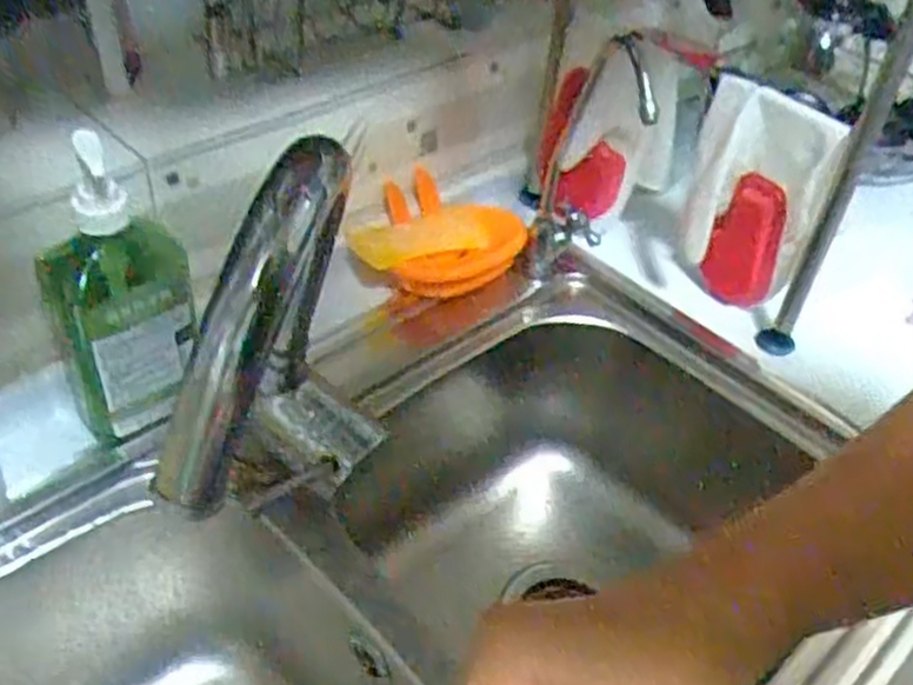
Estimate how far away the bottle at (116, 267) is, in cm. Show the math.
Opposite edges: (73, 132), (168, 416)
Physical size ≈ 18.2 cm
Apparent size = √((168 - 73)² + (416 - 132)²) = 299 px
Focal length ≈ 850 px
Distance from the camera = focal length × physical size / apparent size = 850 × 18.2 / 299 = 51.7 cm
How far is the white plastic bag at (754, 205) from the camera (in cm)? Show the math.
Opposite edges: (789, 95), (714, 299)
Physical size ≈ 17.0 cm
Apparent size = √((789 - 714)² + (299 - 95)²) = 217 px
Distance from the camera = focal length × physical size / apparent size = 850 × 17.0 / 217 = 66.6 cm
